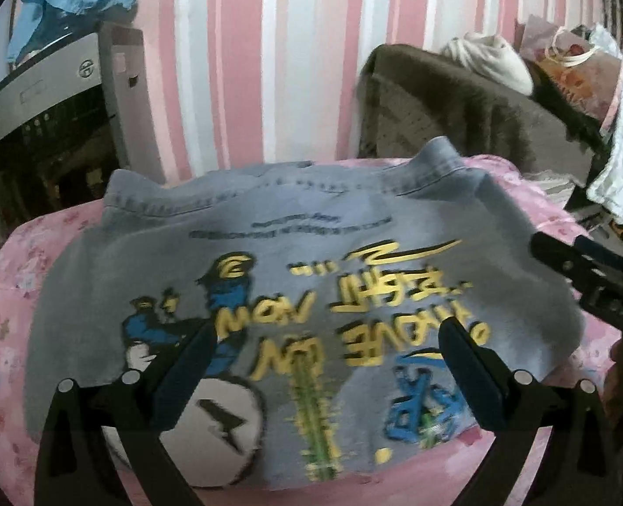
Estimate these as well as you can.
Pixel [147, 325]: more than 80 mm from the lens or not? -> Yep.
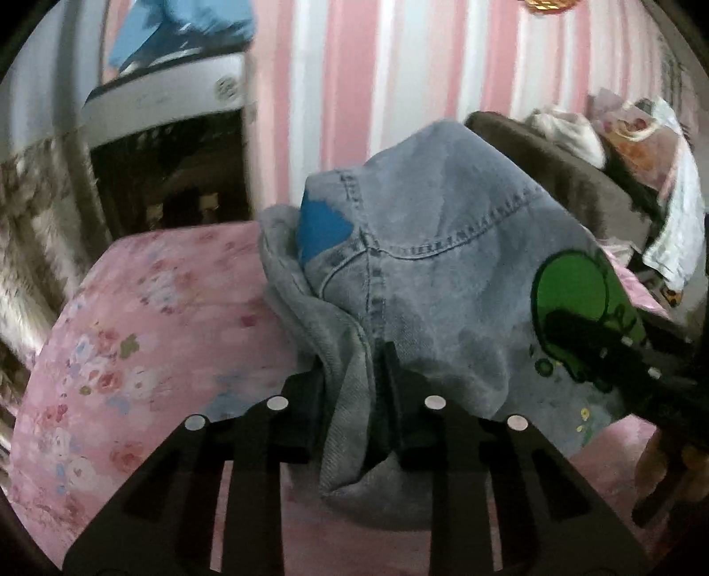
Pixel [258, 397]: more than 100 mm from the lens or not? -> Yep.
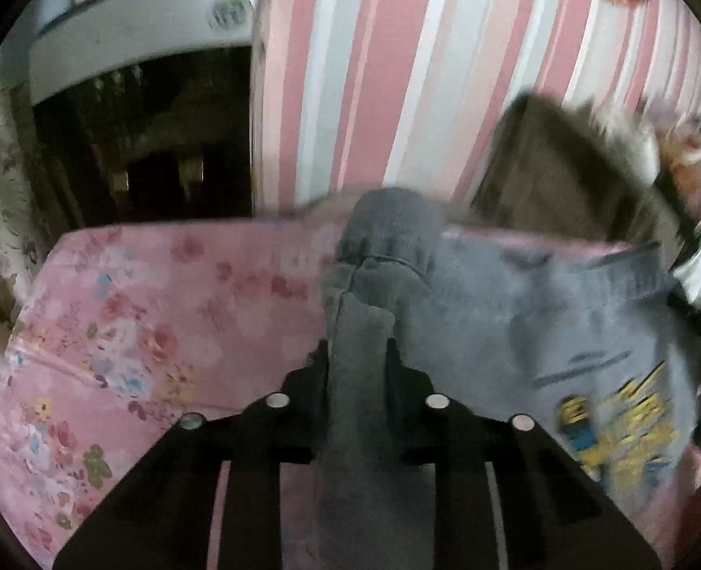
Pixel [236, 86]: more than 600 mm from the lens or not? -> Nope.
